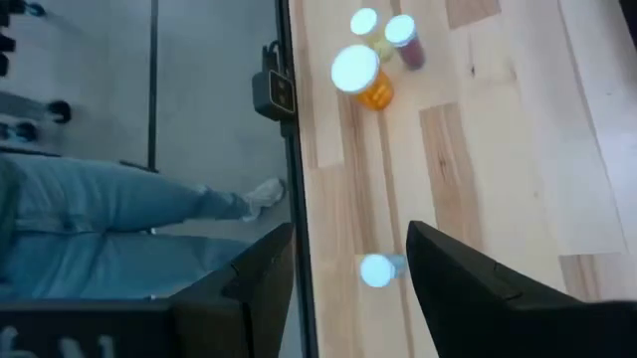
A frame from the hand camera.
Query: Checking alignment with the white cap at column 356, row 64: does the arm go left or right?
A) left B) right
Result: B)
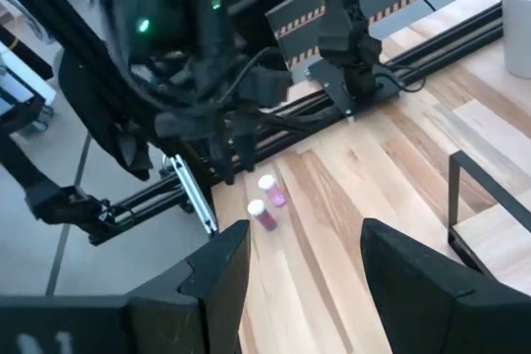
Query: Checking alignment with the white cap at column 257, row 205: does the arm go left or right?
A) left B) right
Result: A)
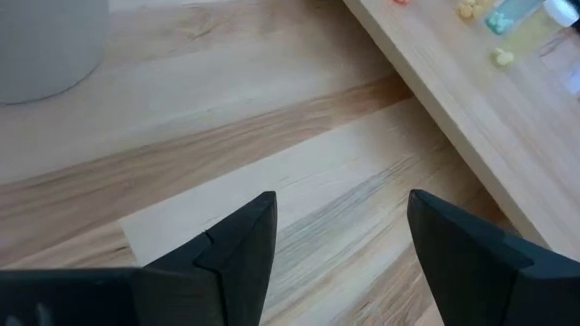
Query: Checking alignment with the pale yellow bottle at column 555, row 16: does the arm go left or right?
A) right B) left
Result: A)
